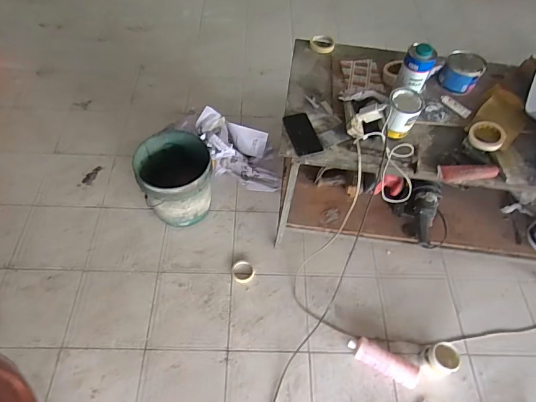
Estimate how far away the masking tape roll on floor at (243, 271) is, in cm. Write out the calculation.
Endpoints: (243, 259), (243, 284)
Actual span: about 9.8 cm
Apparent span = 284 - 259 = 25 px
Focal length: about 380 px
Depth = focal length * actual span / apparent span = 380 * 9.8 / 25 = 149.0 cm
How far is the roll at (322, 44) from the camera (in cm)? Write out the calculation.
Endpoints: (309, 44), (335, 44)
Actual span: about 9.8 cm
Apparent span = 335 - 309 = 26 px
Depth = focal length * actual span / apparent span = 380 * 9.8 / 26 = 143.2 cm
